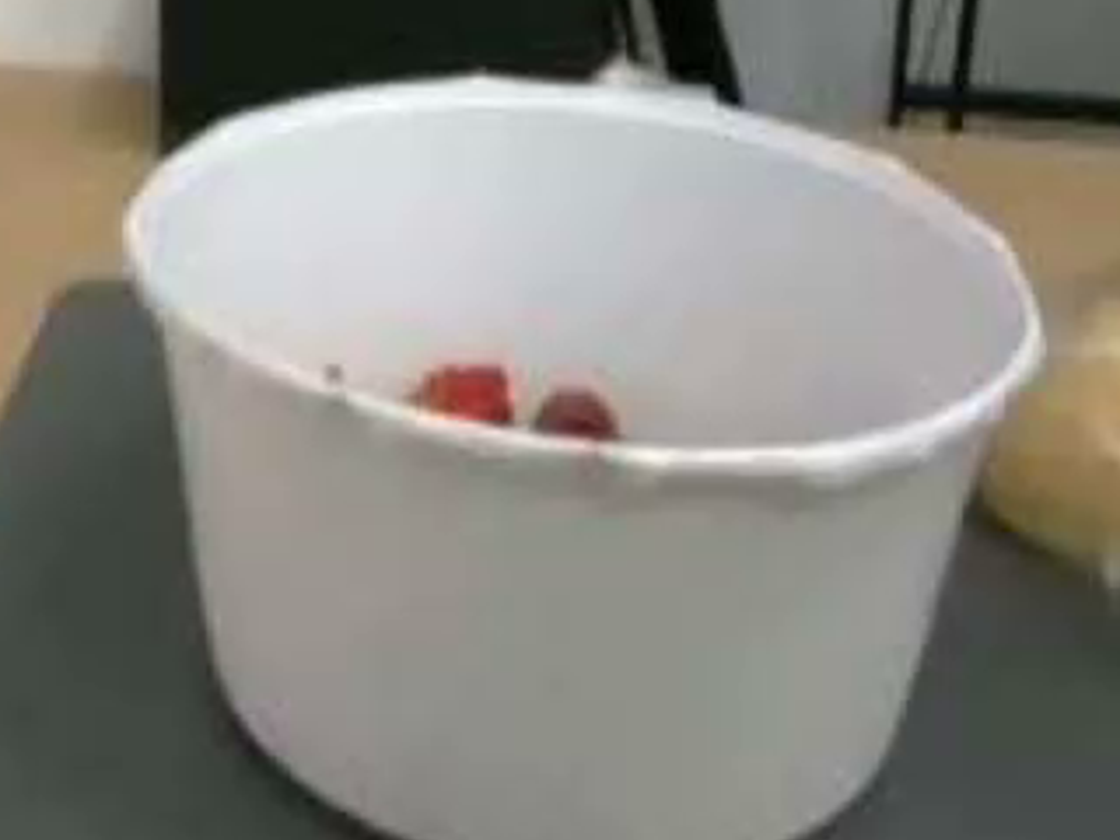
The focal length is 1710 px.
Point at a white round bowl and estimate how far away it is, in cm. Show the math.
Location: (568, 663)
Edge pixels: (171, 364), (938, 583)
Apparent size = √((938 − 171)² + (583 − 364)²) = 798 px
True size ≈ 18.5 cm
Distance = focal length × true size / apparent size = 1710 × 18.5 / 798 = 39.6 cm
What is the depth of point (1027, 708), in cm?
46.9
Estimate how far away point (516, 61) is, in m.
0.789
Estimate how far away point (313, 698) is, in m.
0.408
